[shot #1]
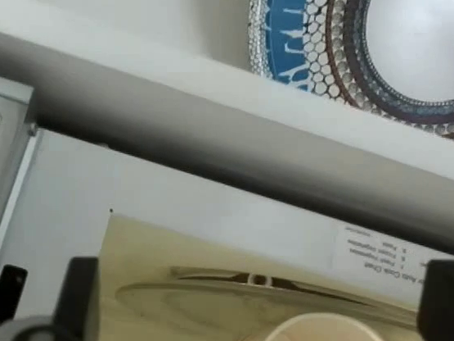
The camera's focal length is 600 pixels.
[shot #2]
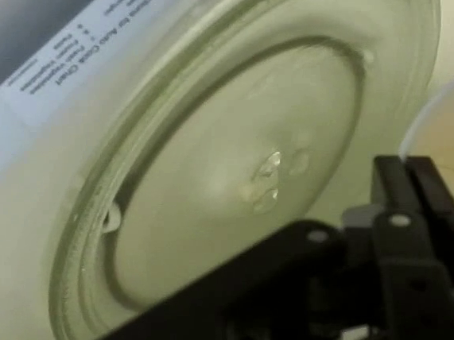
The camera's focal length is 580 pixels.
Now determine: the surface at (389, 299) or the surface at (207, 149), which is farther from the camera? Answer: surface at (207, 149)
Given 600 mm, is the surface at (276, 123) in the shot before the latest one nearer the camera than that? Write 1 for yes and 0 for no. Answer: 1
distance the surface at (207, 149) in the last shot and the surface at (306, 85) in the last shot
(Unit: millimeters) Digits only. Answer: 67
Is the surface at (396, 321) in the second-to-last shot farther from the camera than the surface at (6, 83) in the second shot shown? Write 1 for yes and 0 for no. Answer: 1
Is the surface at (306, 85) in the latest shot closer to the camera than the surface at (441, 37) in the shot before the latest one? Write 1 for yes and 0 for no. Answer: 1
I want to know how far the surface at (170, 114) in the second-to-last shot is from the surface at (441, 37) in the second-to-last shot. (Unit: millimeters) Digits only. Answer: 420
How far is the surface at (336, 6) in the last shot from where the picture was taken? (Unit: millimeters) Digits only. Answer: 268
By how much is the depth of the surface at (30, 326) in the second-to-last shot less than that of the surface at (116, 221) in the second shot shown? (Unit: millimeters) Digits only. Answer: 146
